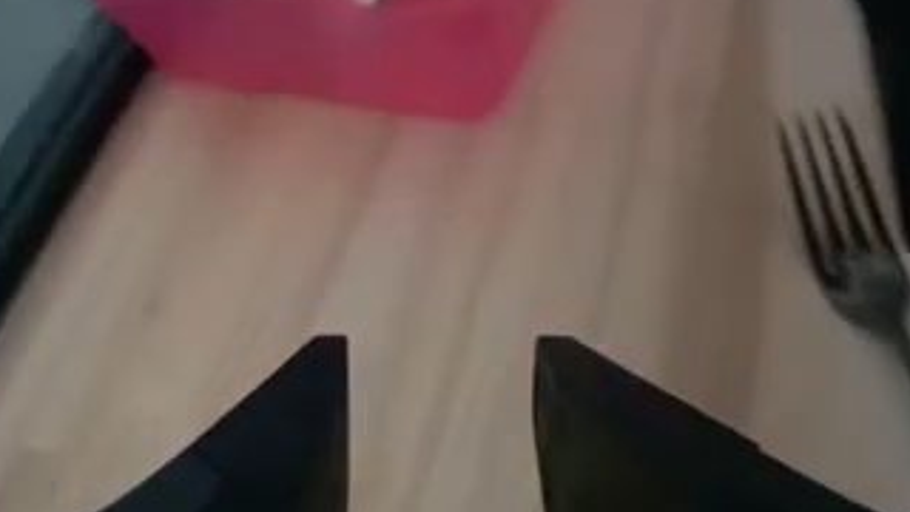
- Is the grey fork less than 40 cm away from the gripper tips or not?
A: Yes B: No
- A
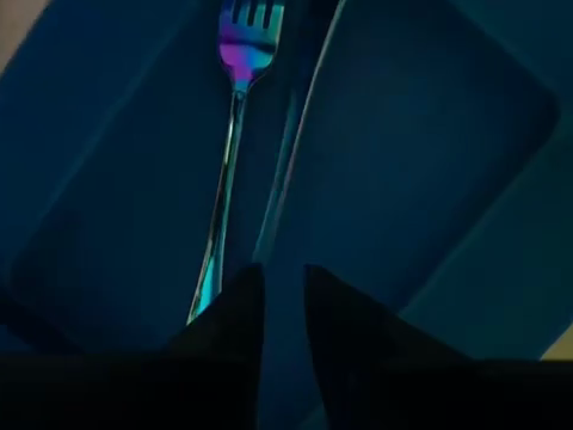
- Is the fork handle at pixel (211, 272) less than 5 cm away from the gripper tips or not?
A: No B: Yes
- A
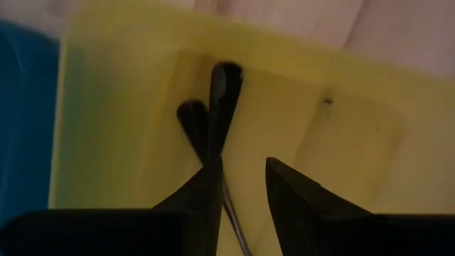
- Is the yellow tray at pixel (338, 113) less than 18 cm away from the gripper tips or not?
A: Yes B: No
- A
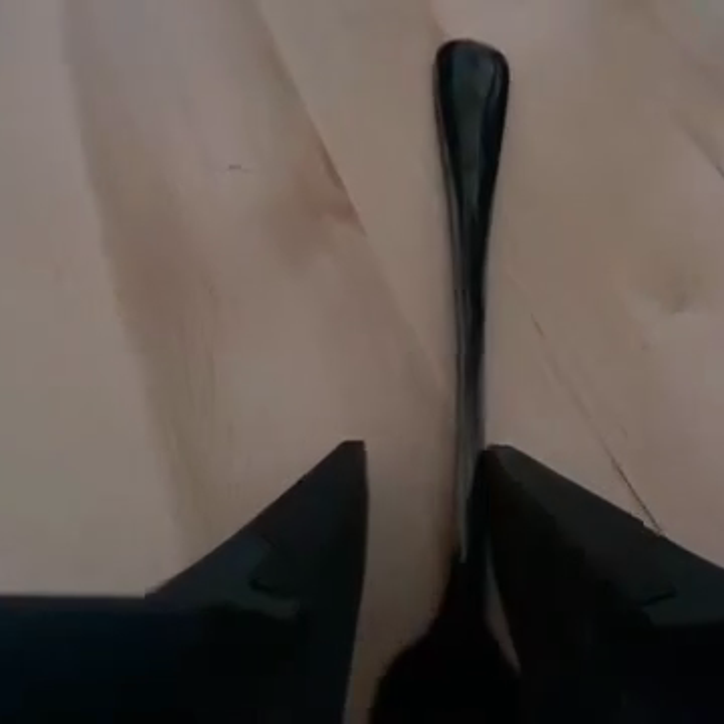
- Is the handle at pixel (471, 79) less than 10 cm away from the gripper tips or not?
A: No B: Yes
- B
